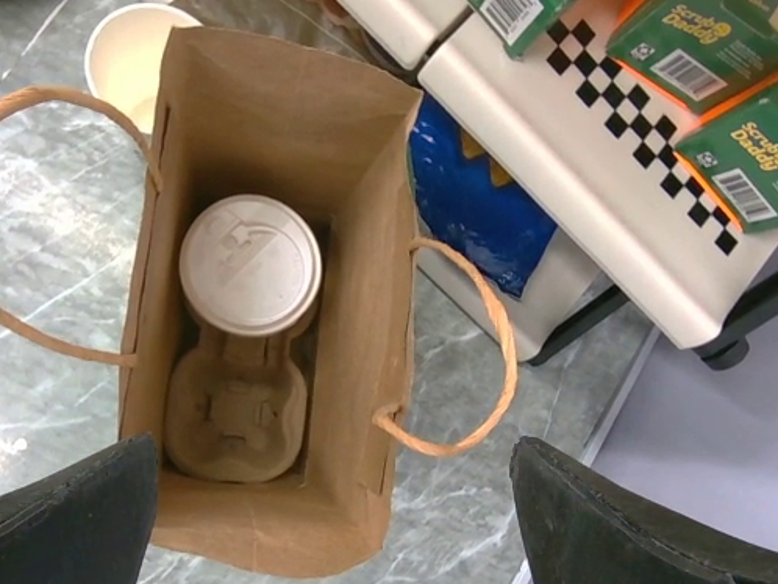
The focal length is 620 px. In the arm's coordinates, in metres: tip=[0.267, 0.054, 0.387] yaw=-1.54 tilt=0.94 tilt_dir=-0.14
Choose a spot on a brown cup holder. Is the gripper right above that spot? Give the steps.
Brown cup holder: pixel (238, 419)
Where the gripper would land: (252, 412)
Error right in the picture ≈ -0.011 m
Error up in the picture ≈ -0.006 m
Picture right, in the arm's axes = (cos(yaw), sin(yaw)) = (cos(-1.54), sin(-1.54)) = (0.031, -1.000)
Picture up, in the arm's axes = (-sin(yaw), cos(yaw)) = (1.000, 0.031)
Move = error right × picture right + error up × picture up = -0.011 × (0.031, -1.000) + (-0.006) × (1.000, 0.031) = (-0.006, 0.011) m
New position = tip + move = (0.267, 0.054) + (-0.006, 0.011) = (0.261, 0.065) m
Distance to move = √((-0.006)² + 0.011²) = 0.013 m
Lined up (within 0.02 m)? 0.013 < 0.02, so yes
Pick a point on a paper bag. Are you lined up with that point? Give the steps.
Paper bag: pixel (264, 110)
Where the gripper would land: (252, 412)
Error right in the picture ≈ -0.007 m
Error up in the picture ≈ 0.158 m
Picture right, in the arm's axes = (cos(yaw), sin(yaw)) = (cos(-1.54), sin(-1.54)) = (0.031, -1.000)
Picture up, in the arm's axes = (-sin(yaw), cos(yaw)) = (1.000, 0.031)
Move = error right × picture right + error up × picture up = -0.007 × (0.031, -1.000) + 0.158 × (1.000, 0.031) = (0.158, 0.012) m
New position = tip + move = (0.267, 0.054) + (0.158, 0.012) = (0.425, 0.066) m
Distance to move = √(0.158² + 0.012²) = 0.158 m
Lined up (within 0.02 m)? 0.158 ≥ 0.02, so no
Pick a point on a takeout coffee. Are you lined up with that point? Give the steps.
Takeout coffee: pixel (249, 266)
Where the gripper would land: (252, 412)
Error right in the picture ≈ -0.010 m
Error up in the picture ≈ 0.094 m
Picture right, in the arm's axes = (cos(yaw), sin(yaw)) = (cos(-1.54), sin(-1.54)) = (0.031, -1.000)
Picture up, in the arm's axes = (-sin(yaw), cos(yaw)) = (1.000, 0.031)
Move = error right × picture right + error up × picture up = -0.010 × (0.031, -1.000) + 0.094 × (1.000, 0.031) = (0.094, 0.013) m
New position = tip + move = (0.267, 0.054) + (0.094, 0.013) = (0.361, 0.067) m
Distance to move = √(0.094² + 0.013²) = 0.095 m
Lined up (within 0.02 m)? 0.095 ≥ 0.02, so no
